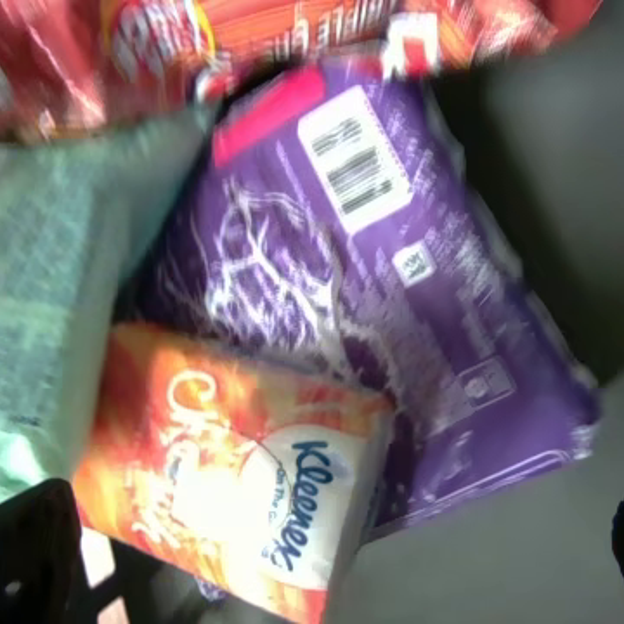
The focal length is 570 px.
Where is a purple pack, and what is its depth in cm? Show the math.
Pixel: (330, 262)
Edges: (229, 114), (457, 505)
Size in the image = √((457 - 229)² + (505 - 114)²) = 453 px
True size ≈ 12.2 cm
Depth = focal length × true size / size in the image = 570 × 12.2 / 453 = 15.4 cm
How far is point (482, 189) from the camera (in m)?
0.187
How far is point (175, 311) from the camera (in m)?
0.157
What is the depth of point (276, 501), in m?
0.124
